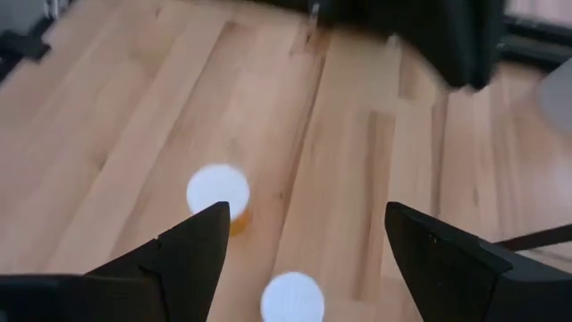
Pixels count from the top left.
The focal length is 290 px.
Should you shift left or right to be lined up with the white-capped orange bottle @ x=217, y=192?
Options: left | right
left
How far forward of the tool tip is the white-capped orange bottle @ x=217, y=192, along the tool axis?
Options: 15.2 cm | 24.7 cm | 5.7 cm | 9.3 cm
9.3 cm
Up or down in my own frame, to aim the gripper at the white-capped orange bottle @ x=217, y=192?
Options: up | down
down
